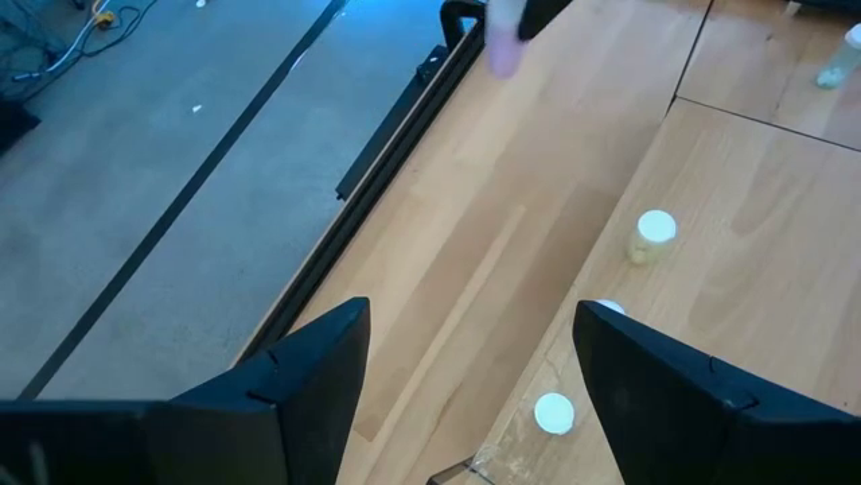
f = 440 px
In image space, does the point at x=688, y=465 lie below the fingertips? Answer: Yes
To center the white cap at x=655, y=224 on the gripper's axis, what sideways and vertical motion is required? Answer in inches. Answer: Right: 6.2 inches, down: 1.7 inches
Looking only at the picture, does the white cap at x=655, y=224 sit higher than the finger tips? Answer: Yes
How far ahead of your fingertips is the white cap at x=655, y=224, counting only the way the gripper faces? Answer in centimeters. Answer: Around 22.2 centimeters
